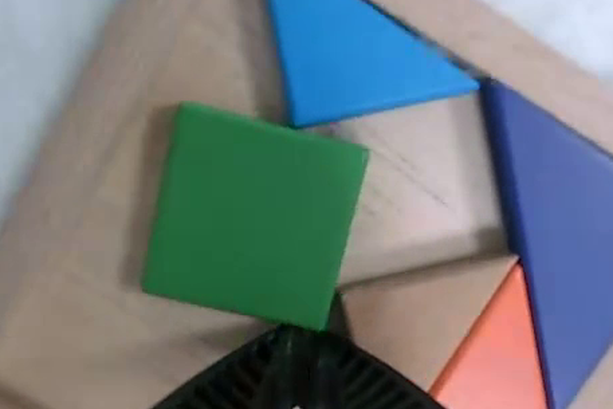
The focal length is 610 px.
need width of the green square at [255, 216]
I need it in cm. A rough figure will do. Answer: approx. 4 cm
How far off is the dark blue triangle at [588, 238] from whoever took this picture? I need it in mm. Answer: approx. 117 mm
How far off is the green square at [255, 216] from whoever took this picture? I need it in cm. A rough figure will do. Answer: approx. 12 cm
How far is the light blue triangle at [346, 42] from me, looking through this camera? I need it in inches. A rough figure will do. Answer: approx. 4 in
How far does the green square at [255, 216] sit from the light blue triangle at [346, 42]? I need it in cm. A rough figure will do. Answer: approx. 4 cm
